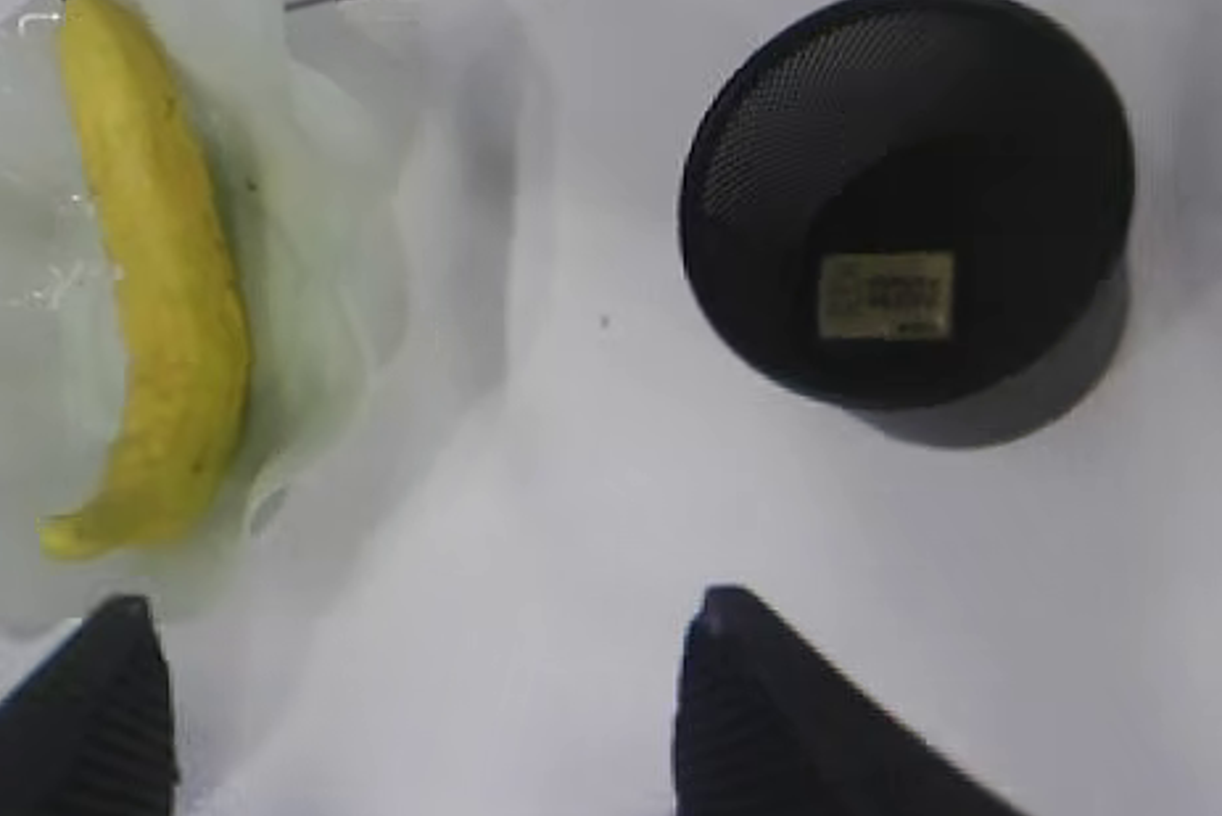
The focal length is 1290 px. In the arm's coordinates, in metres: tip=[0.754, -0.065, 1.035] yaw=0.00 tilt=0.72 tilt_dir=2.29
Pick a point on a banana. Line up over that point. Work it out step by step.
Banana: pixel (146, 170)
Where the gripper would land: (877, 524)
Offset right in the image ≈ -0.221 m
Offset up in the image ≈ 0.115 m
Image right, in the arm's axes = (cos(yaw), sin(yaw)) = (cos(0.00), sin(0.00)) = (1.000, 0.000)
Image up, in the arm's axes = (-sin(yaw), cos(yaw)) = (0.000, 1.000)
Move = offset right × image right + offset up × image up = -0.221 × (1.000, 0.000) + 0.115 × (0.000, 1.000) = (-0.221, 0.115) m
New position = tip + move = (0.754, -0.065) + (-0.221, 0.115) = (0.533, 0.050) m
Length of the move = √((-0.221)² + 0.115²) = 0.249 m
Lined up already (within 0.02 m)? 0.249 ≥ 0.02, so no
